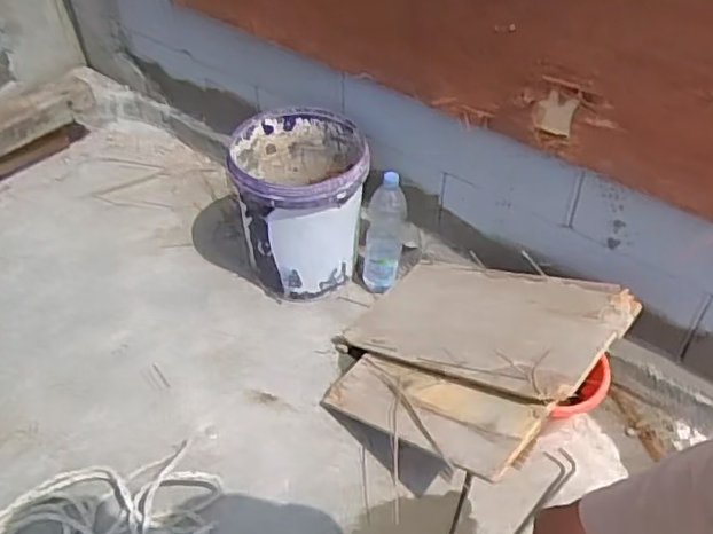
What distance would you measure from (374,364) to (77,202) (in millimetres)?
930

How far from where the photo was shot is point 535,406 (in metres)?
1.13

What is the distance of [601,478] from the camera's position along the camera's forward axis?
1.30m

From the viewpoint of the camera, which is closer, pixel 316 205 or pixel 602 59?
pixel 602 59

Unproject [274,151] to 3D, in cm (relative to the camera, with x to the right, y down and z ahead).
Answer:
(-18.6, -26.1, 158.2)

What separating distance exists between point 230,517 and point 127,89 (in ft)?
4.38

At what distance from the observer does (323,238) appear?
1.47 m

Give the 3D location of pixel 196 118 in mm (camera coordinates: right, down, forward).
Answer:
(-437, -405, 1905)

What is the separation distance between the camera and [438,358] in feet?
4.28

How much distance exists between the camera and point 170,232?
1749 millimetres

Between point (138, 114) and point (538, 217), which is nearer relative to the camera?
point (538, 217)

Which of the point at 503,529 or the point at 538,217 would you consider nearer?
the point at 503,529

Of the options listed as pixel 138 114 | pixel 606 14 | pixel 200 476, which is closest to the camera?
pixel 606 14

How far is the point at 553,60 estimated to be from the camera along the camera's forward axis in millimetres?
1170

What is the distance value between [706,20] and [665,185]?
0.894 feet

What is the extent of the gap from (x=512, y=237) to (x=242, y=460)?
2.309ft

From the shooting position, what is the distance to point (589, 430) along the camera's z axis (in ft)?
4.47

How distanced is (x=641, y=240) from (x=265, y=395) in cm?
78.7

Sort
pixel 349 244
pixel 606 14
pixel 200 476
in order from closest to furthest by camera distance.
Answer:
pixel 606 14 → pixel 200 476 → pixel 349 244

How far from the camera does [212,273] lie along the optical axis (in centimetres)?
164.2

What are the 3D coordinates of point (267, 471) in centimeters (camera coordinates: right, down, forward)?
(-16.6, 38.2, 130.3)

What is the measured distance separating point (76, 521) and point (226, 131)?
3.498 feet

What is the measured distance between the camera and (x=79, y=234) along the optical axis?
1.72 m
